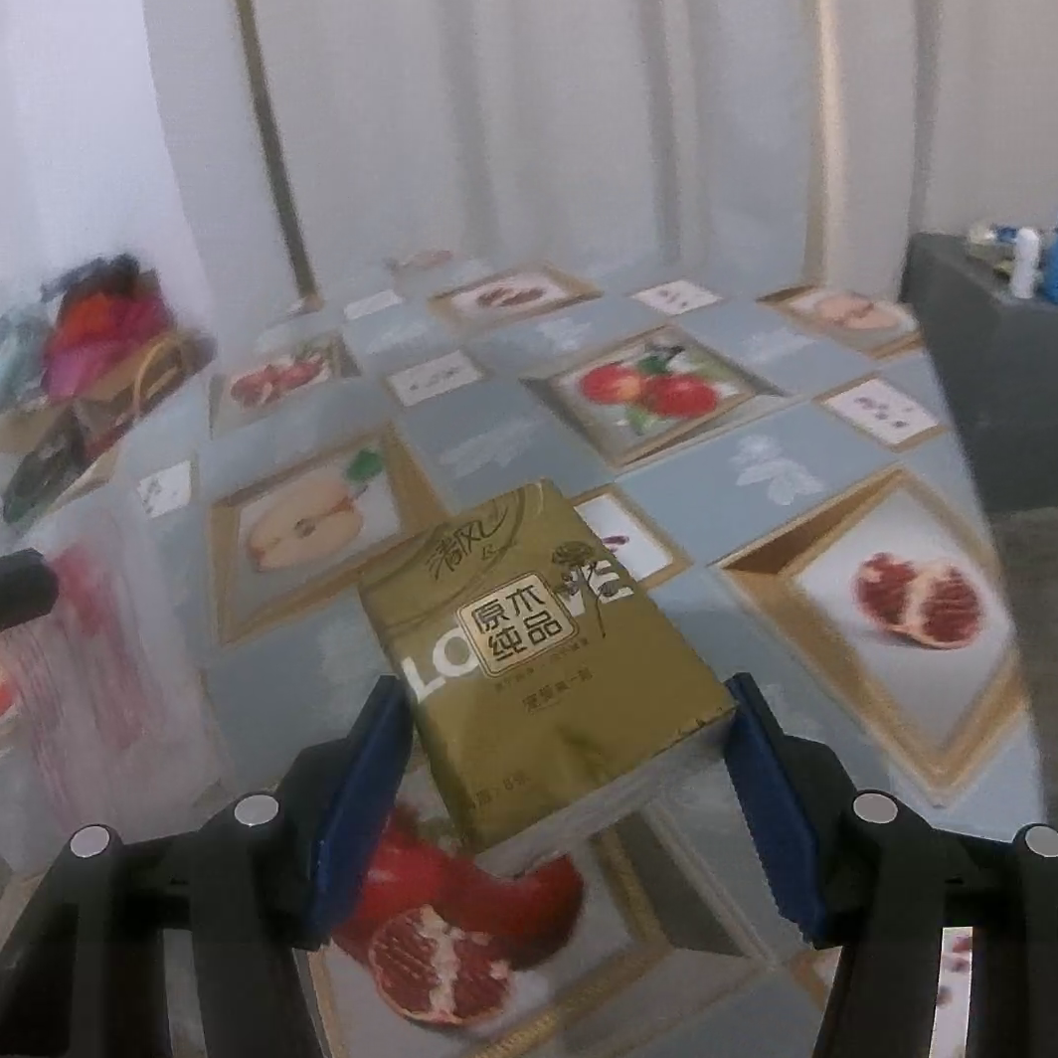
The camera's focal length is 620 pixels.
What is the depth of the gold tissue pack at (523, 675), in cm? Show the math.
True size ≈ 4.9 cm
Endpoints: (419, 734), (653, 603)
Apparent size = √((653 - 419)² + (734 - 603)²) = 268 px
Depth = focal length × true size / apparent size = 620 × 4.9 / 268 = 11.3 cm
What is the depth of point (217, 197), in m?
0.98
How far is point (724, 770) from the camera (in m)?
0.18
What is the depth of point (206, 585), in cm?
27.1
